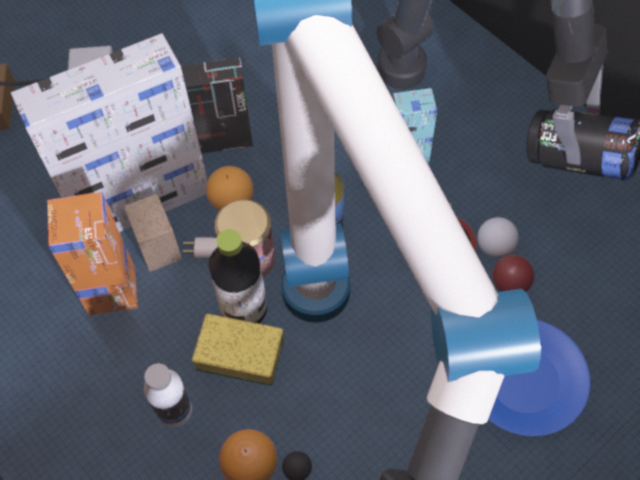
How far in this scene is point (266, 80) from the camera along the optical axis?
4.849ft

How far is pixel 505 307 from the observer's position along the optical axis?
0.790 meters

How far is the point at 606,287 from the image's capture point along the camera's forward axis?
1.293 meters

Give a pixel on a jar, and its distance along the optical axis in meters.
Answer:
(595, 141), 1.183 meters

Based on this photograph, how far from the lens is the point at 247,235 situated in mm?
1218

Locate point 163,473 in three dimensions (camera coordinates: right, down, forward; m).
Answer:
(-0.199, 0.297, 1.181)

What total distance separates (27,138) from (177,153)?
312 millimetres

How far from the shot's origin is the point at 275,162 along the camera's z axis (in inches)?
55.24

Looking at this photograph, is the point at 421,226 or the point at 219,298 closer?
the point at 421,226

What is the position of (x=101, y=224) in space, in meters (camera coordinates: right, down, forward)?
(-0.264, -0.019, 1.120)

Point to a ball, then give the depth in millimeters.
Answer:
(498, 237), 1274 millimeters

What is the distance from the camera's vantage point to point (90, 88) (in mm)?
1107

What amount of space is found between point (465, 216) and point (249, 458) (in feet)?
1.575

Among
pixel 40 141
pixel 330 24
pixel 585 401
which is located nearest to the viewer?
pixel 330 24

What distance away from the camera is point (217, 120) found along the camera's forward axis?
1.346 metres

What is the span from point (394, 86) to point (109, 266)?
550 millimetres

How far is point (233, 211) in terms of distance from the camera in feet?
4.055

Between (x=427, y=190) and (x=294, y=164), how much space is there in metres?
0.227

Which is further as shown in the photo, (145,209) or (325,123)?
(145,209)
